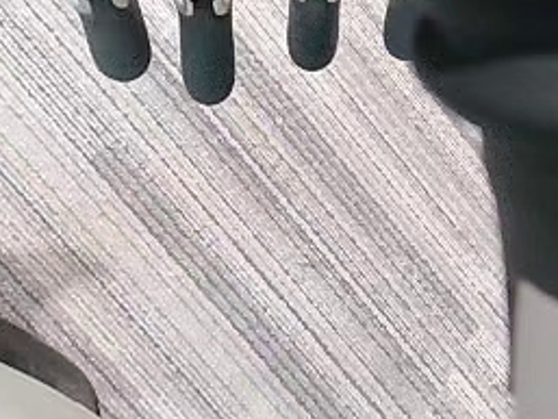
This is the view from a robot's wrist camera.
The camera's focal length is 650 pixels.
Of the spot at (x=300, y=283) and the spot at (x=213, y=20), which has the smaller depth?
the spot at (x=213, y=20)
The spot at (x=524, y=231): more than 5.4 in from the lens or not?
no
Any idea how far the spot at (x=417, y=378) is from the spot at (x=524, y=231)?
~20.0 in
